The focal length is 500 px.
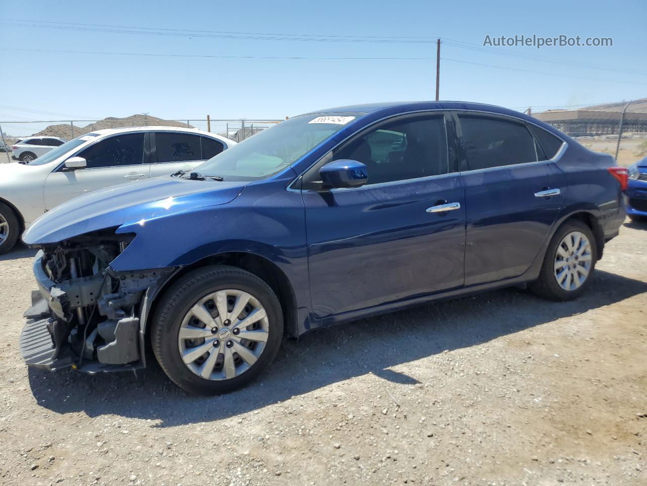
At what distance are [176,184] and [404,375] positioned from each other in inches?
80.0

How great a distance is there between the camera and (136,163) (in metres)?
7.26

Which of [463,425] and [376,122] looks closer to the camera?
[463,425]

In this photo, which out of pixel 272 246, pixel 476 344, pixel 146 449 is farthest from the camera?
pixel 476 344

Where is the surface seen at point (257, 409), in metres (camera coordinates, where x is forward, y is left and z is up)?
(2.91, 0.39, -0.97)

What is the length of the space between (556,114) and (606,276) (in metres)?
29.0

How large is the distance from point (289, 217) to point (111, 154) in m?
5.03

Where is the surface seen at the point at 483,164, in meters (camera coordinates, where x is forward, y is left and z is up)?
(3.96, -1.28, 0.63)

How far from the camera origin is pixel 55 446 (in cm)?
259

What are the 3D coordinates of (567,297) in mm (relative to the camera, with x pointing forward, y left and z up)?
(4449, -2193, -488)

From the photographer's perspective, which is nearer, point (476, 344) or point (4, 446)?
point (4, 446)

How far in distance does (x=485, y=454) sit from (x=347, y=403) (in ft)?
2.69

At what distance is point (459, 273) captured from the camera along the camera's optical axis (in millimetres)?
3771

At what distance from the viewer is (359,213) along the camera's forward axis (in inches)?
131

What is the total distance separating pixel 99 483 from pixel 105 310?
927 millimetres

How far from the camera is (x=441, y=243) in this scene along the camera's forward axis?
3.62 meters

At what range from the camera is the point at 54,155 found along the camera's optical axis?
7.16 meters

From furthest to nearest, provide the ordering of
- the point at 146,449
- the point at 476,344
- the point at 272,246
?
1. the point at 476,344
2. the point at 272,246
3. the point at 146,449

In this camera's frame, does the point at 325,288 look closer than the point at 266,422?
No

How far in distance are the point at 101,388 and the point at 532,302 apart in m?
3.59

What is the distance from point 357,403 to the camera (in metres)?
2.93

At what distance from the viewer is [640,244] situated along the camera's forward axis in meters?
6.72

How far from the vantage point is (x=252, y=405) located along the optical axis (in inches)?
116
